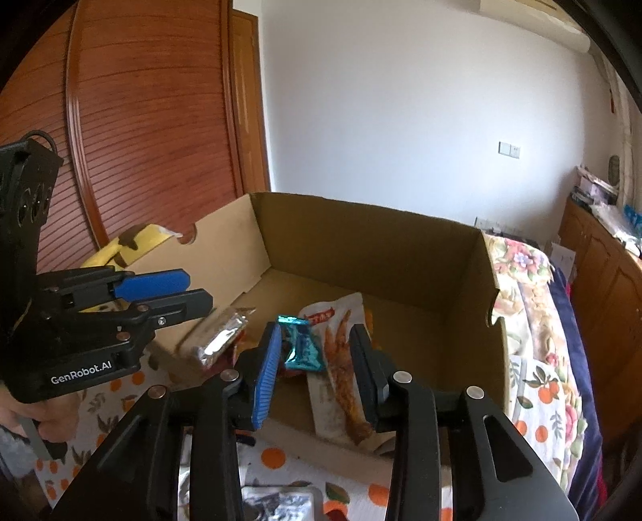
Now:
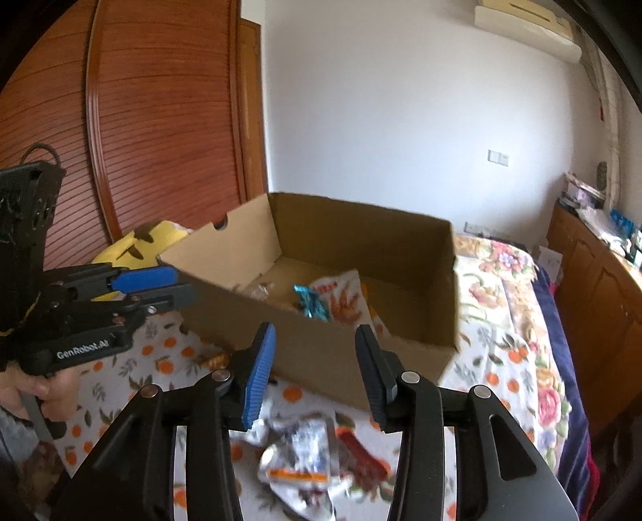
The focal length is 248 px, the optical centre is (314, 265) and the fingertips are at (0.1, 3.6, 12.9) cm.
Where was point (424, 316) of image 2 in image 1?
[442, 348]
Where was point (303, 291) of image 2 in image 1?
[290, 322]
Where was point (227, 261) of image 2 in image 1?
[204, 275]
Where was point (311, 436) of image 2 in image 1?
[293, 515]
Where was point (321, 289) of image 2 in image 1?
[314, 318]
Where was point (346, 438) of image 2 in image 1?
[336, 517]
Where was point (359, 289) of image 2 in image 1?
[362, 319]
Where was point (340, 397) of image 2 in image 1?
[333, 466]
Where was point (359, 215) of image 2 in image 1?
[363, 218]
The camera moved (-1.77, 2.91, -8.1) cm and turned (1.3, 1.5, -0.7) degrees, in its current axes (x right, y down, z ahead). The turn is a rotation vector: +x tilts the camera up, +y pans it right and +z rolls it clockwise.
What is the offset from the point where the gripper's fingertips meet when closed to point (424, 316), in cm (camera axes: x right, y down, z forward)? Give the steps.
In image 1: (442, 348)
Lens distortion: too large to triangulate
Estimated depth ~ 31.6 cm
Right of the camera ~ 15.3 cm
Down from the camera ~ 7.1 cm
Offset = (right, down, depth) - fingertips = (15.3, 7.1, 31.6) - (0.1, 3.6, 12.9) = (15.2, 3.5, 18.7) cm
Is that point where the fingertips would close? no
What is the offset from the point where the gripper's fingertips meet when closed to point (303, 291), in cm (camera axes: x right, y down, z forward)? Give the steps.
In image 1: (290, 322)
Lens distortion: small
Corrected for the turn = (290, 322) rotated by (-1.3, -1.5, 0.7) degrees = (283, 328)
Shift in y = 328 - 291 = 37 px
Pixels from centre = 328 - 265 = 63 px
Depth = (focal length * move down - pixels from centre * move ahead) / shift = (248 * 2.91 - 63 * (-8.1)) / 37 = (721.68 - (-510.3)) / 37 = 1231.98 / 37 = 33.3 cm
Right of the camera = (x - centre x) * depth / focal length = (303 - 314) * 33.3 / 248 = -1.5 cm
Down from the camera = (y - centre y) * depth / focal length = (291 - 265) * 33.3 / 248 = 3.5 cm
Offset = (right, down, depth) - fingertips = (-1.5, 3.5, 33.3) - (0.1, 3.6, 12.9) = (-1.6, -0.1, 20.4) cm
Is that point where the fingertips would close? no
